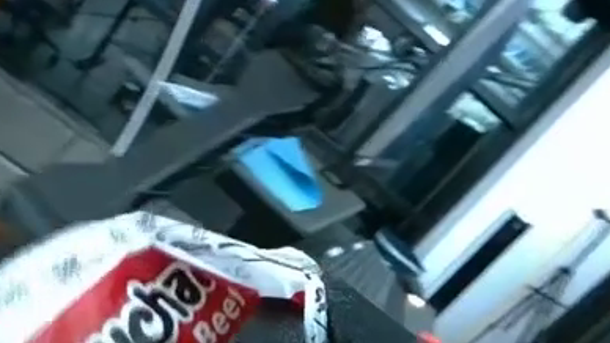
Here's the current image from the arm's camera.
What's the z-distance of the surface at (183, 148) from the camera (centimeters)?

Maybe 43 centimetres.

Is the surface at (601, 106) nearer to the camera than the surface at (118, 329), or the other way round?

the surface at (118, 329)

How much distance separates the camera from the surface at (423, 238) (centimeters)?

Roughly 329 centimetres from the viewpoint.

how far away is the surface at (532, 181) from the camera in this shot
Report lengths in centimeters.

Estimated at 312 centimetres.

Judge whether the surface at (500, 121) lies more than 200 centimetres away from the camera. Write 1 for yes and 0 for no.

1

How far does the camera sit from the surface at (151, 51) (centimeters)?

Approximately 316 centimetres.

how far between the surface at (532, 181) and the surface at (423, 238)
Report lengths in centimeters.

It's about 71 centimetres.

